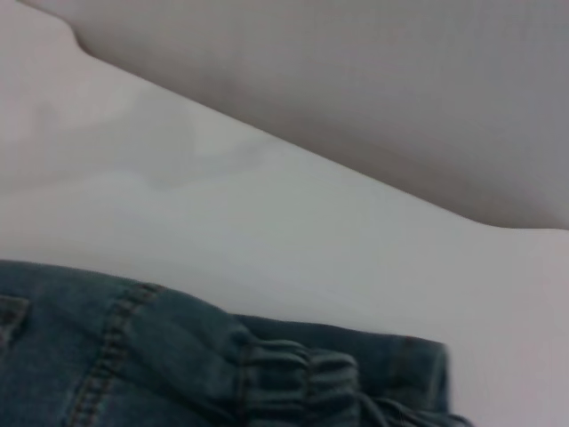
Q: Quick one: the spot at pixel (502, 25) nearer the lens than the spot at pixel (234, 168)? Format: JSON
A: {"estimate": true}
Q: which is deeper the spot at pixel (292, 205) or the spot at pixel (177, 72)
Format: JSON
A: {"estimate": "spot at pixel (177, 72)"}
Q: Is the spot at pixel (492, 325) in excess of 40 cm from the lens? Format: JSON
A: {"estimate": false}
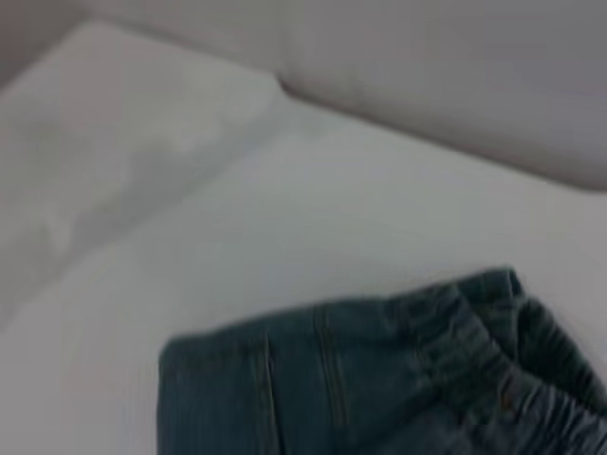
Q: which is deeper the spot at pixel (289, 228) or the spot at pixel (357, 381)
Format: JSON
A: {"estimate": "spot at pixel (289, 228)"}
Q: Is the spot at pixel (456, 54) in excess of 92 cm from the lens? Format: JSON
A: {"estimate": false}
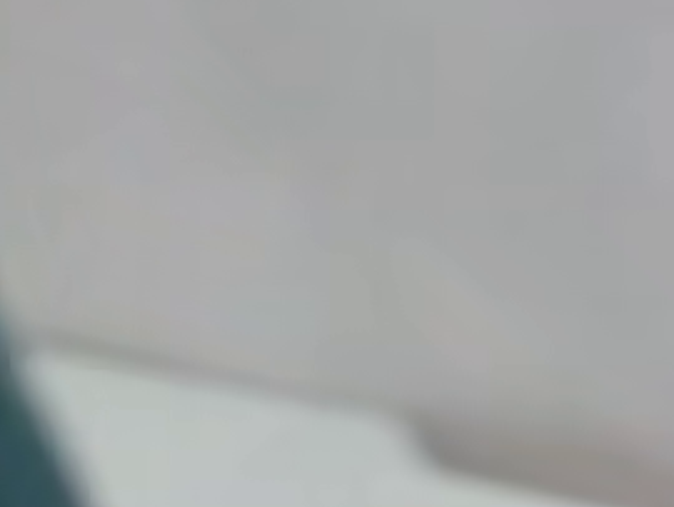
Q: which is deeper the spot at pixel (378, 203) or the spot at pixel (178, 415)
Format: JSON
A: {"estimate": "spot at pixel (178, 415)"}
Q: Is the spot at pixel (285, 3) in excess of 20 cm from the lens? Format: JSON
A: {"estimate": true}
